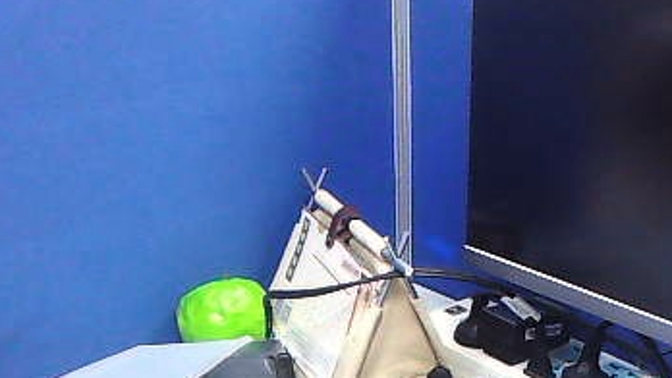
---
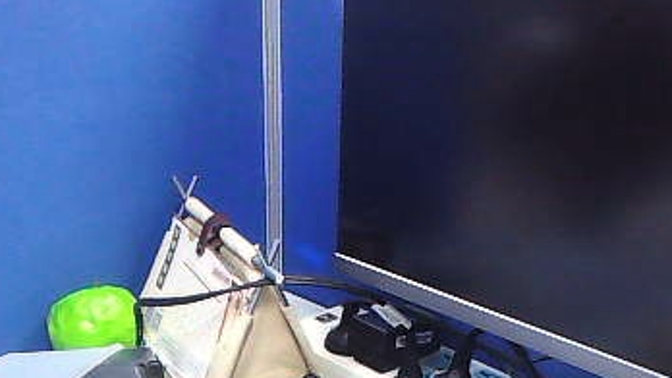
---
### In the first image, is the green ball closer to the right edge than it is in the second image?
Yes

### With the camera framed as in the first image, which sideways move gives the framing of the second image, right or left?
Right

